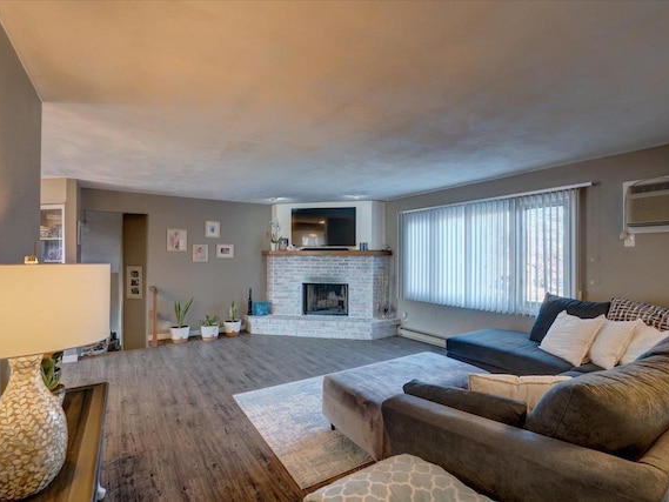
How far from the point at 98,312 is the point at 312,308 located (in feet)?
17.2

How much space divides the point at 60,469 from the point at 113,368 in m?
3.52

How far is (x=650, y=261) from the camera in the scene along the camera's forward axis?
3.06 m

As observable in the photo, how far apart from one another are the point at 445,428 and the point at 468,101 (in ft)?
5.99

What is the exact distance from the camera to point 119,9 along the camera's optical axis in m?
1.29

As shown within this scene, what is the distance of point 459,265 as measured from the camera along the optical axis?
475 centimetres

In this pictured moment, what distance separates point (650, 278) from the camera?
120 inches

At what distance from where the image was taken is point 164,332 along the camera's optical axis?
5419 millimetres

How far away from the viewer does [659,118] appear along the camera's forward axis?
2.36 metres

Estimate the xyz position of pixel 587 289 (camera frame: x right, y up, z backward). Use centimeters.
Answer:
(264, -40, -350)

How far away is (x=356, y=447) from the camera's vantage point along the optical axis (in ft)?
7.93

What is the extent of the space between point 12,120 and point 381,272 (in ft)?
16.8

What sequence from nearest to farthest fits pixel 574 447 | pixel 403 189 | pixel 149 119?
pixel 574 447
pixel 149 119
pixel 403 189

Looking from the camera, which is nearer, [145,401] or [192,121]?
[192,121]

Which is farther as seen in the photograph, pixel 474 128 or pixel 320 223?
pixel 320 223

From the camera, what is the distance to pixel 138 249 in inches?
234

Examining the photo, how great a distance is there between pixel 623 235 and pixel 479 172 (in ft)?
4.93

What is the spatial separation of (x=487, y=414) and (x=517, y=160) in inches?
113

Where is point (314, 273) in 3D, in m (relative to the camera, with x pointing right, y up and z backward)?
(-0.36, -0.40, -6.09)

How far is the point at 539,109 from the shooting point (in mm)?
2189

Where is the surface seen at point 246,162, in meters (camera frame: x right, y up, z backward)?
(-0.92, 0.92, -3.51)

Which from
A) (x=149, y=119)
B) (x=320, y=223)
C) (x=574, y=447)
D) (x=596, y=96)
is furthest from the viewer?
(x=320, y=223)
